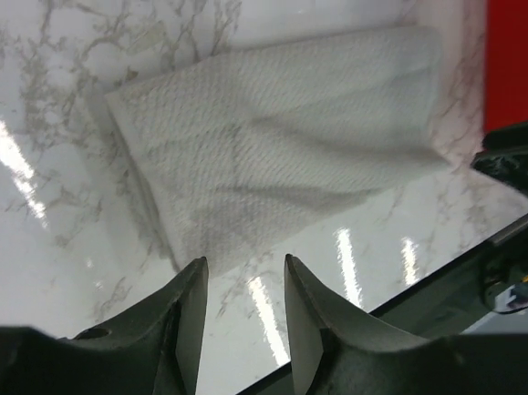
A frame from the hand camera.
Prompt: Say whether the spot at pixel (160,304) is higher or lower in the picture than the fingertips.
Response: Lower.

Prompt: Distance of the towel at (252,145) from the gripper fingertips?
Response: ~9.5 cm.

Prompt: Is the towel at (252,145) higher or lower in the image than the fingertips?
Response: Higher.

